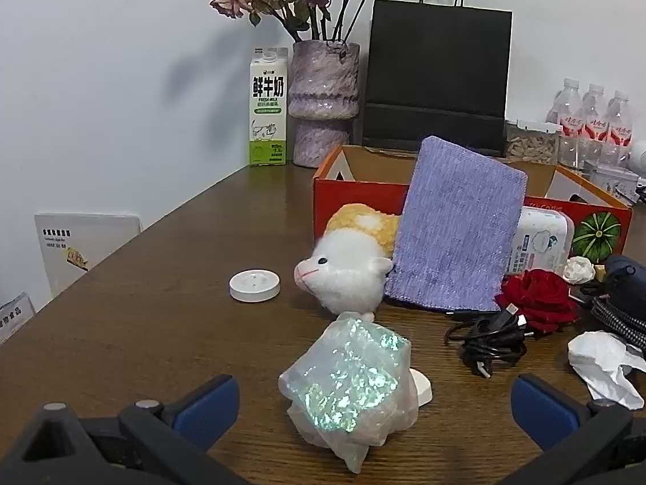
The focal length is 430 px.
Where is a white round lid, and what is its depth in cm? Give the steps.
Position in the image: (255, 284)
Opposite edges: (228, 286), (280, 286)
Size in the image = 280 - 228 = 52 px
Physical size: about 4.2 cm
Depth = focal length * physical size / size in the image = 430 * 4.2 / 52 = 34.7 cm
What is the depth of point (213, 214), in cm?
51.8
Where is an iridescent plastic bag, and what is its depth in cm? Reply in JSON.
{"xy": [348, 382], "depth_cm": 17.6}
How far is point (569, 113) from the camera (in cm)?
77.1
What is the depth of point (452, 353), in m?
0.28
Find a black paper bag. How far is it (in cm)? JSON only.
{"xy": [437, 73], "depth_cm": 70.5}
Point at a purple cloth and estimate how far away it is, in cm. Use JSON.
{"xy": [457, 233], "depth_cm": 34.1}
